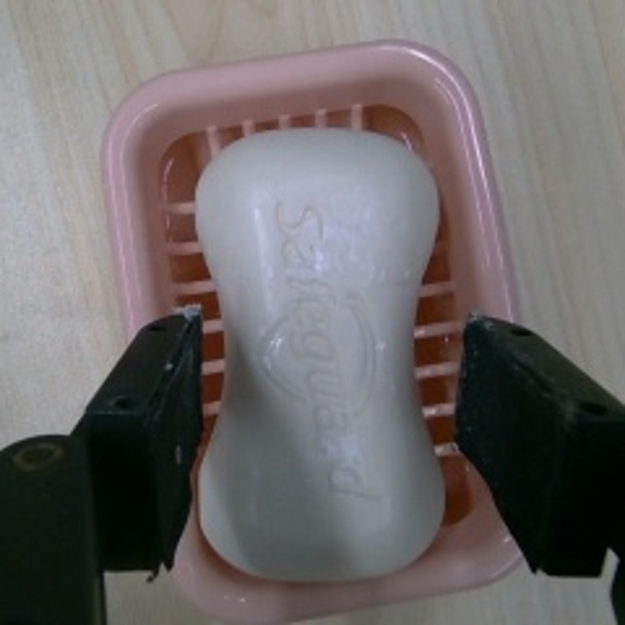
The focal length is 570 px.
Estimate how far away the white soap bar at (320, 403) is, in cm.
11.2
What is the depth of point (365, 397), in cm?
10.5
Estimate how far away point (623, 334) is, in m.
0.16
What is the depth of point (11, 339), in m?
0.15
